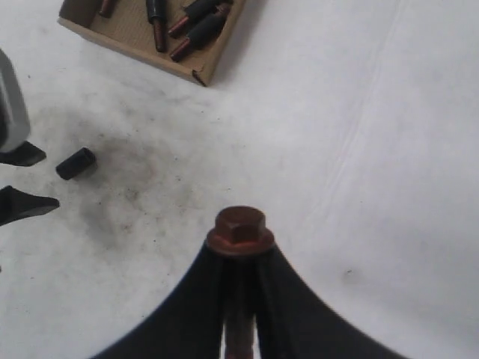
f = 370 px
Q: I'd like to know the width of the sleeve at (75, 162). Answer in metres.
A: 0.019 m.
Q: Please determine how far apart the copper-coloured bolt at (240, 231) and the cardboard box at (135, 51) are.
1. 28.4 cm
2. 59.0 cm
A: 1. 28.4 cm
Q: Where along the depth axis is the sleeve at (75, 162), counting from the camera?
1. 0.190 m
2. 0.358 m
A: 2. 0.358 m
